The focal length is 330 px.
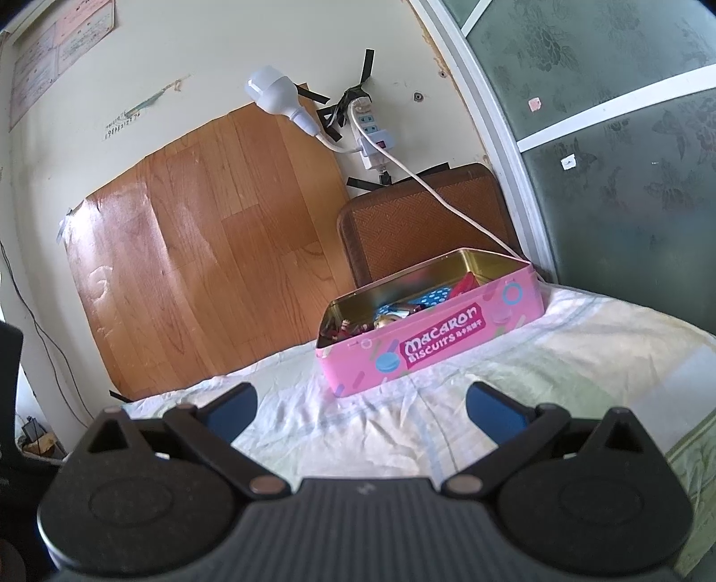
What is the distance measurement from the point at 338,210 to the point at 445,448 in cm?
52.7

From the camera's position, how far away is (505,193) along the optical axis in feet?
2.183

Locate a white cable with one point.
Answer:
[429,188]

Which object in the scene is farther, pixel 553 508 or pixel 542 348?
pixel 542 348

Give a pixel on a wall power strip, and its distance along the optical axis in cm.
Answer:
[371,134], 57.7 cm

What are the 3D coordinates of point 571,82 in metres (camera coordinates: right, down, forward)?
(0.300, -0.333, 0.331)

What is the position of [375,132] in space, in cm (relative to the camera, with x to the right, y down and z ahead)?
(1.7, -34.6, 58.4)

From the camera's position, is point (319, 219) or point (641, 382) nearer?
point (641, 382)

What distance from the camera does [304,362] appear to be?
59.1 cm

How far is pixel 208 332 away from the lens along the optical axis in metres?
0.684

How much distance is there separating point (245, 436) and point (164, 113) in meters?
0.737

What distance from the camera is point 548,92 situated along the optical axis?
38.9 cm

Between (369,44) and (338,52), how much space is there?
7.6 centimetres

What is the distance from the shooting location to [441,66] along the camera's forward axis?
61.5cm

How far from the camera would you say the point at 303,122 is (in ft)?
1.742

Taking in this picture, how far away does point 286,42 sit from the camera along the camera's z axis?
57.9 cm

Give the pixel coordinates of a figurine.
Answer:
(347, 329)

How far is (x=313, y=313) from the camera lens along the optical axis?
0.705 m

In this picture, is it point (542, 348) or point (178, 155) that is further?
point (178, 155)

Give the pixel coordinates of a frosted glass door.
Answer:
(627, 156)

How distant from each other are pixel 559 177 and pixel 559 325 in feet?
1.030
